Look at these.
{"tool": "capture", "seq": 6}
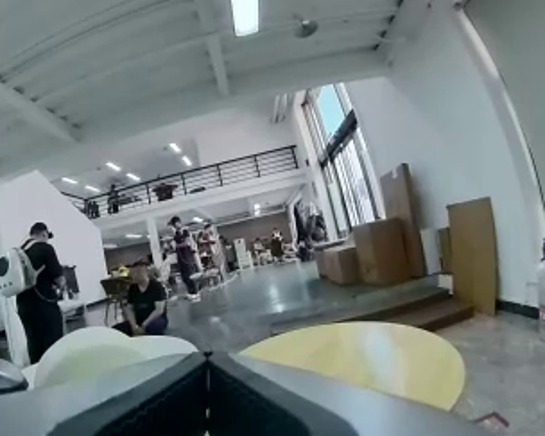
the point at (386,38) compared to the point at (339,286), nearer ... the point at (386,38)
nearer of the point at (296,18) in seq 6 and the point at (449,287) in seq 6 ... the point at (296,18) in seq 6
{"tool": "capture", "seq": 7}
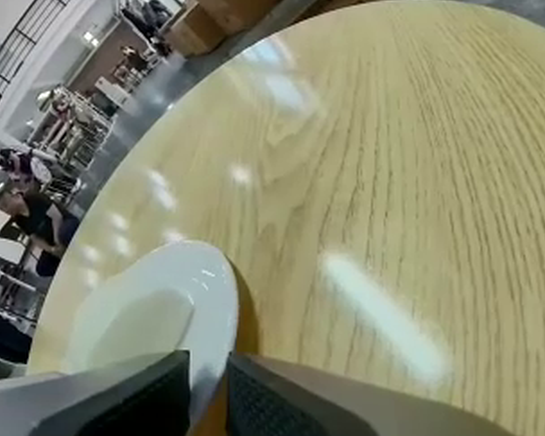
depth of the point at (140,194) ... 1 foot
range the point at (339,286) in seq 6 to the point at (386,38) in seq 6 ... 9 feet
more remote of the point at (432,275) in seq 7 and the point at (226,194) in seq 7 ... the point at (226,194) in seq 7
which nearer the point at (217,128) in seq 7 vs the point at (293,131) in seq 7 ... the point at (293,131) in seq 7
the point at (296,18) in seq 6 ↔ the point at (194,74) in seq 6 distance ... 4 feet
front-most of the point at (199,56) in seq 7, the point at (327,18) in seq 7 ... the point at (327,18) in seq 7
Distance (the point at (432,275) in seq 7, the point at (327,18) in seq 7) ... 1 foot
